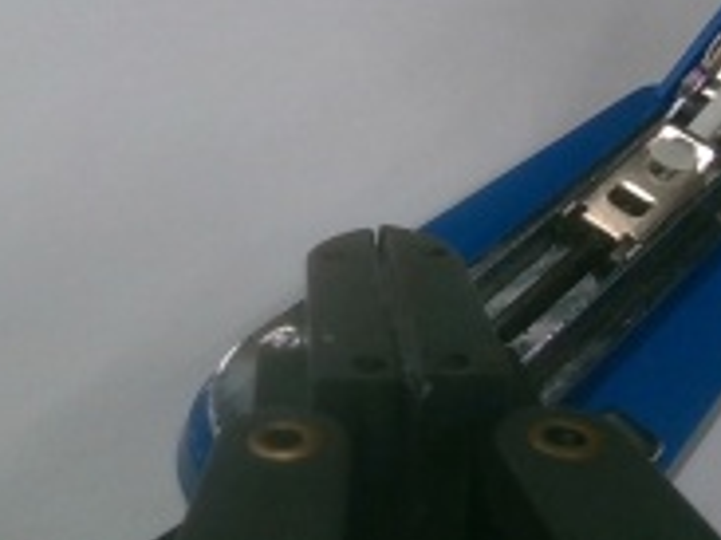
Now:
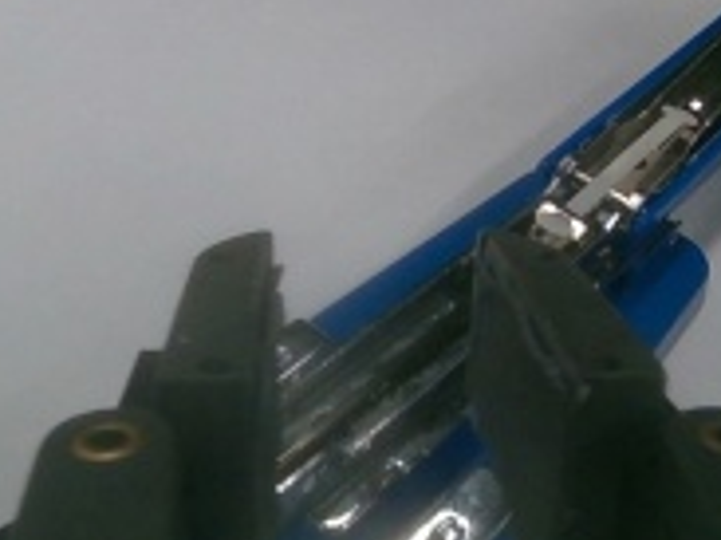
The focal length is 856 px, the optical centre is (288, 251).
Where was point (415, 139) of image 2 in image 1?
[504, 57]
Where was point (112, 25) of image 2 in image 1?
out of view
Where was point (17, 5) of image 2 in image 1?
out of view
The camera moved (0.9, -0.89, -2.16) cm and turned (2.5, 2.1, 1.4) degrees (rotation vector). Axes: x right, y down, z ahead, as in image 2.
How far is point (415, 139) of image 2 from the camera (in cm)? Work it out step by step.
In image 1: (504, 57)
Lens distortion: small
Without the rotation = (504, 57) rotated by (-2.5, -2.1, -1.4) degrees = (465, 93)
Disparity in x = 465 - 415 = 50 px
Pixels from centre = 465 - 288 = 177 px
Depth = (focal length * move right - pixels from centre * move ahead) / disparity = (856 * 0.9 - 177 * (-2.16)) / 50 = (770.4 - (-382.32)) / 50 = 1152.72 / 50 = 23.1 cm
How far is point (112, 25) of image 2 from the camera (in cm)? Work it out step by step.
In image 1: out of view, so can't triangulate
Depth: about 26.4 cm
